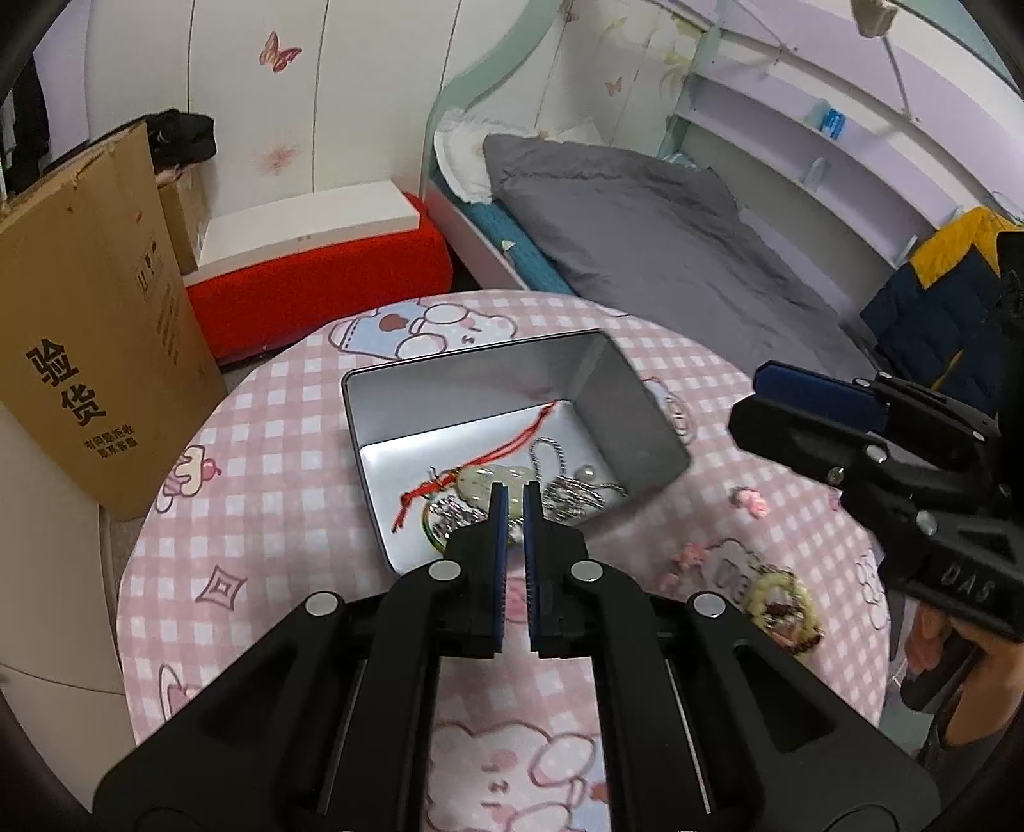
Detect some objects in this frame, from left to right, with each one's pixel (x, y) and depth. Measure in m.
- white box: [251, 236], 0.832 m
- red stool: [256, 309], 0.866 m
- gray metal box: [408, 421], 0.210 m
- red string bracelet: [447, 478], 0.210 m
- white pillow: [459, 136], 1.056 m
- gray blanket: [666, 244], 0.932 m
- pink hair tie: [668, 583], 0.198 m
- pink hair tie: [693, 555], 0.212 m
- pink hair tie: [751, 500], 0.244 m
- yellow beaded bracelet: [779, 603], 0.192 m

